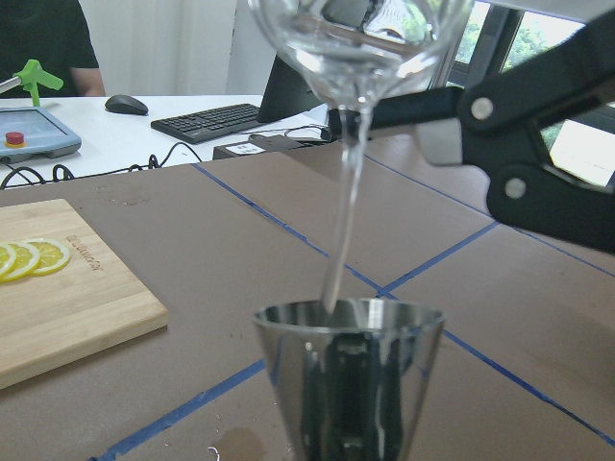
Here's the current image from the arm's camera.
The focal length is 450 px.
1. In this picture, how far from the camera is the spot at pixel (59, 206)?
Around 51 cm
2. Depth reading at the shiny metal cup near (350, 376)?
Around 10 cm
3. Depth of the spot at pixel (70, 123) from the viewer?
Around 106 cm
4. Can you tell me whether the spot at pixel (172, 388) or the spot at pixel (317, 22) is closer to the camera?
The spot at pixel (317, 22)
5. Which is closest to the camera between the spot at pixel (215, 426) and the spot at pixel (24, 115)?
The spot at pixel (215, 426)
